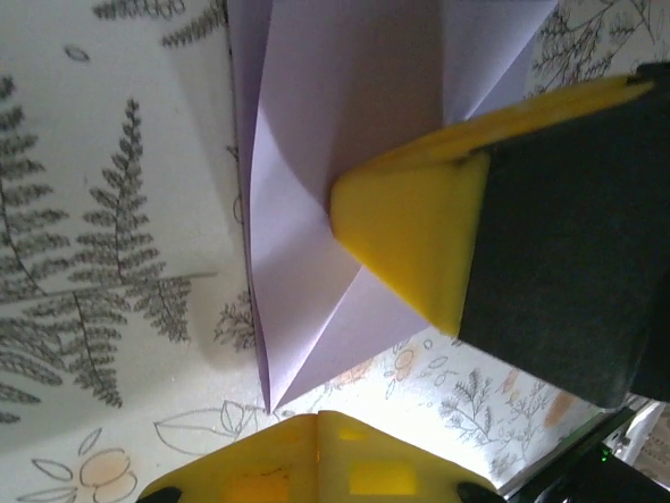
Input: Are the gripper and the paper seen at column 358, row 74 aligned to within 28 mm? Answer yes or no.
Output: no
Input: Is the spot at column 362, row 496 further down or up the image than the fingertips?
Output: down
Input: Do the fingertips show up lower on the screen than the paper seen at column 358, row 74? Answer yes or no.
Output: yes
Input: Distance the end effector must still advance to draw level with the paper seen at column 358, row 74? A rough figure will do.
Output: 4 cm
